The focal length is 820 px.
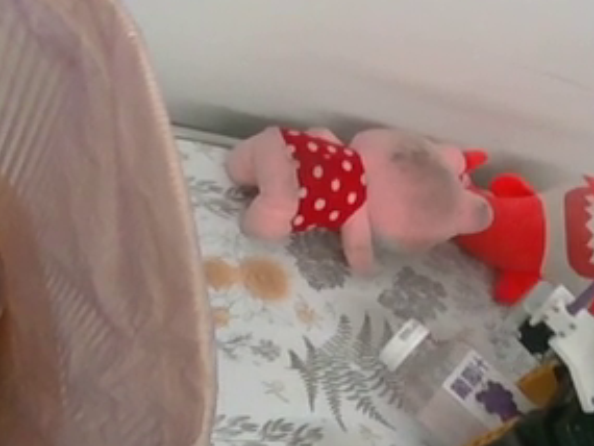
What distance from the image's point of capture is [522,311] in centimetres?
51.8

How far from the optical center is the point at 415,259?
2.362 ft

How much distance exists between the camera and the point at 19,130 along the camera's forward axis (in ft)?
1.015

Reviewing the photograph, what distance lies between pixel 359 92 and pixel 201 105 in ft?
0.453

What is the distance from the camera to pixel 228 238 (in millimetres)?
637

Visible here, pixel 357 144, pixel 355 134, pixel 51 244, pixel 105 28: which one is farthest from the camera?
pixel 355 134

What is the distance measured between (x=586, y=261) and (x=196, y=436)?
590mm

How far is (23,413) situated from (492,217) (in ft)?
1.615

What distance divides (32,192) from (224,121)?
1.383ft

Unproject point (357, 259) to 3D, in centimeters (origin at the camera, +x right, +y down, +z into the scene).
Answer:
(4.9, 2.9, 65.3)

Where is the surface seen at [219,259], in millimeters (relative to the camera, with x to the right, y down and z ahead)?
(-58, 28, 622)

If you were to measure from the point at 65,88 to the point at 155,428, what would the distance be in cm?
13.0

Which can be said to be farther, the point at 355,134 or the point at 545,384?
the point at 355,134

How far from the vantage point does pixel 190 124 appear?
0.721 m

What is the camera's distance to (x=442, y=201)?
66.4cm

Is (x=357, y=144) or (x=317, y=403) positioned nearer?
(x=317, y=403)

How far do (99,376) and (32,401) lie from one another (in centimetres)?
7.2

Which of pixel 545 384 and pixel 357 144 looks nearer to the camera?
pixel 545 384

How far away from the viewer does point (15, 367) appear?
0.336 m

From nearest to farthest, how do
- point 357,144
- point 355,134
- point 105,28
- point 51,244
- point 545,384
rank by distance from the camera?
point 105,28
point 51,244
point 545,384
point 357,144
point 355,134

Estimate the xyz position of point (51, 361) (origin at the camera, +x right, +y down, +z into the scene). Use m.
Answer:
(-0.089, 0.050, 0.299)

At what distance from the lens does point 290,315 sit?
62.0 centimetres

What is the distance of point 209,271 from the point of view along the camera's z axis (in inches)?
24.06
